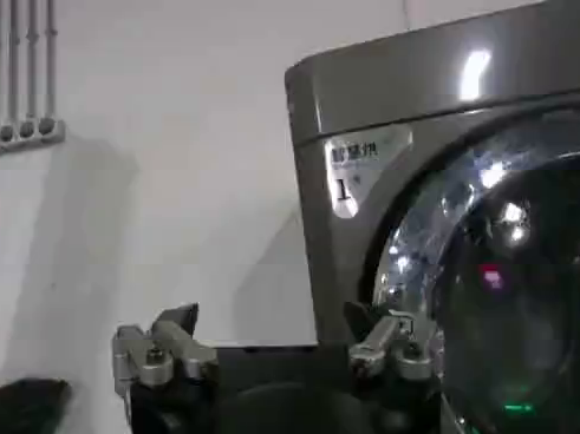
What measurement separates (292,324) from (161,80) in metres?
1.034

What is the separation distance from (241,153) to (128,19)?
76.2 centimetres

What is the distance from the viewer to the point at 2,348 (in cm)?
142.6

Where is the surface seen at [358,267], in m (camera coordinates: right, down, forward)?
(0.091, 0.068, 0.536)

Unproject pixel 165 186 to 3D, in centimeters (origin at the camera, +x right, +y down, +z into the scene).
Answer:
(-46.1, -11.2, 141.2)

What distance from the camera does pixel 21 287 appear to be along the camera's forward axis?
1.447 m

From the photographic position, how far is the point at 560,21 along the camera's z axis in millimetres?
563

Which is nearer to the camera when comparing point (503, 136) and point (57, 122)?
point (503, 136)

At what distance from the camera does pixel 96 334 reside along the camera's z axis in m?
1.380

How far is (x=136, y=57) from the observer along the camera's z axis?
1.494m

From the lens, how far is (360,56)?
1.864 feet

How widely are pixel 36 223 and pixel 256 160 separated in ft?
3.051

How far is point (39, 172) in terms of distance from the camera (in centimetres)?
149.1

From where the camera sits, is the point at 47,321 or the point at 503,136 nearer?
the point at 503,136

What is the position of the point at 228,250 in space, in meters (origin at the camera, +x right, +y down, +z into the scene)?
(-0.217, 0.118, 1.354)

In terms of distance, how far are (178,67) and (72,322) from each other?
1.054 m

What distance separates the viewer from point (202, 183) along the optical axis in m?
1.396

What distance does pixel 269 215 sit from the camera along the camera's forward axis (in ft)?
4.429

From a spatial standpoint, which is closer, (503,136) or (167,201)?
(503,136)

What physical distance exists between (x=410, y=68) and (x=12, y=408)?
1.453m

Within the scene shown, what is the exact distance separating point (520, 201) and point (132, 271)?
1.249 metres
